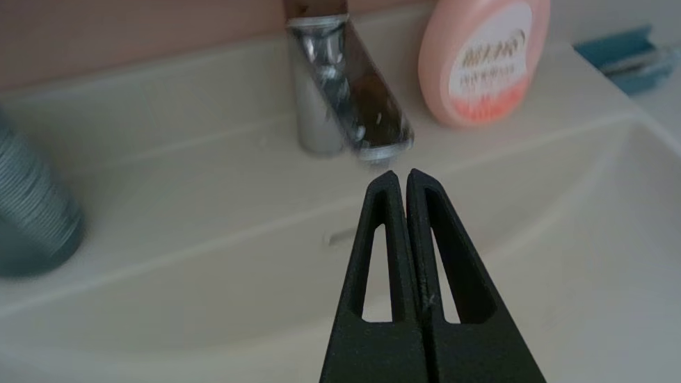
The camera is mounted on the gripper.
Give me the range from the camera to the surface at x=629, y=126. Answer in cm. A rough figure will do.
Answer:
41 cm
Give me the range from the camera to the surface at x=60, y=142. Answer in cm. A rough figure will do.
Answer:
36 cm
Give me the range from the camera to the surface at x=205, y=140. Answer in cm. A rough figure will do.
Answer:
41 cm
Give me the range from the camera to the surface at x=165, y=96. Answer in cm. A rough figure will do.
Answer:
37 cm
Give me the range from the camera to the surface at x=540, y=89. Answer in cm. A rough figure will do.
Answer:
44 cm
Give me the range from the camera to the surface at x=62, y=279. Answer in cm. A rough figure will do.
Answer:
33 cm
